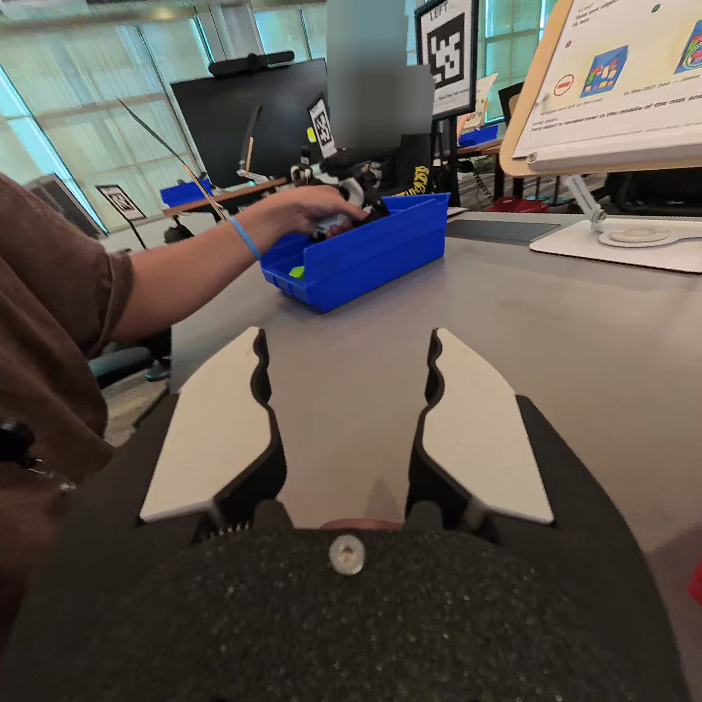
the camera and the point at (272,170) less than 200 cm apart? no
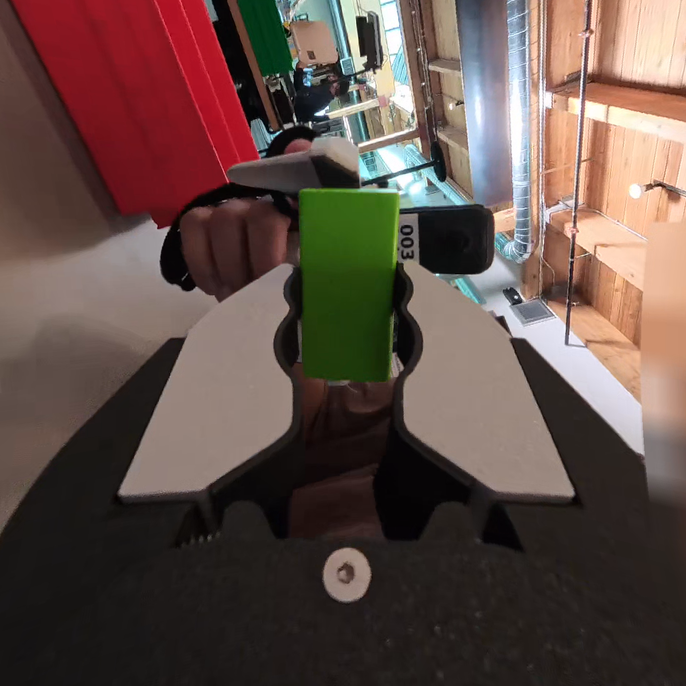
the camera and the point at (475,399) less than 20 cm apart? yes
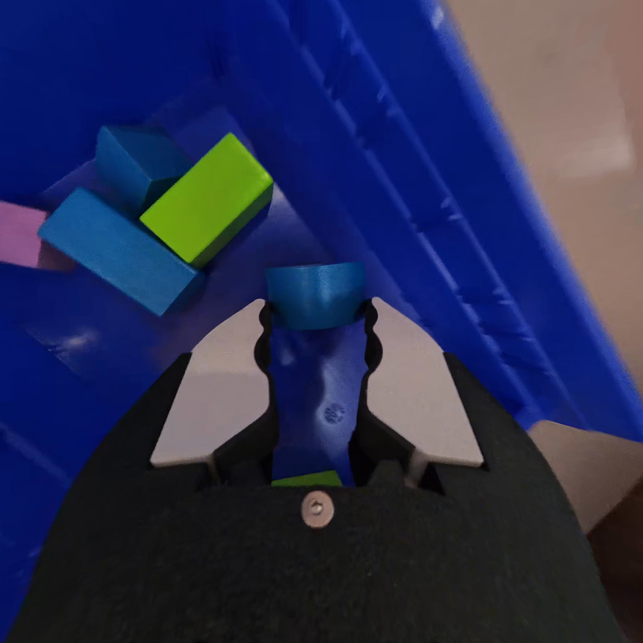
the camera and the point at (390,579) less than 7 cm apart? yes
